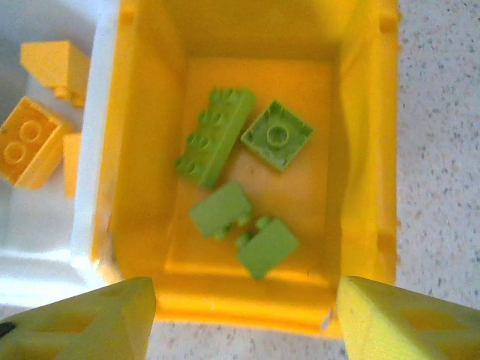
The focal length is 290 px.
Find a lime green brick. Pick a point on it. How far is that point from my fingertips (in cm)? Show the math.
Where the fingertips would meet: pixel (245, 292), depth: about 9.3 cm
Lime green brick: pixel (222, 121), depth: about 16.8 cm
Forward = object depth - fingertip depth = 16.8 - 9.3 = 7.5 cm
Right of the fingertips: about -1.2 cm
Down from the fingertips: about -7.0 cm
Total distance = sqrt(forward^2 + right^2 + down^2) = sqrt(7.5^2 + (-1.2)^2 + (-7.0)^2) = 10.3 cm
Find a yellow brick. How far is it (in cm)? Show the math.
Location: (32, 133)
Opposite edges: (9, 182), (49, 109)
Size in the image = sqrt((49 - 9)^2 + (182 - 109)^2) = 83 px
Actual size: about 5.0 cm
Distance = focal length * actual size / size in the image = 290 * 5.0 / 83 = 17.5 cm
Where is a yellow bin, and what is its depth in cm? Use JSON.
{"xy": [320, 56], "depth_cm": 19.0}
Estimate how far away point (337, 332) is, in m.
0.15
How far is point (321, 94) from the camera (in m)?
0.20
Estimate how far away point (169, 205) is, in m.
0.18
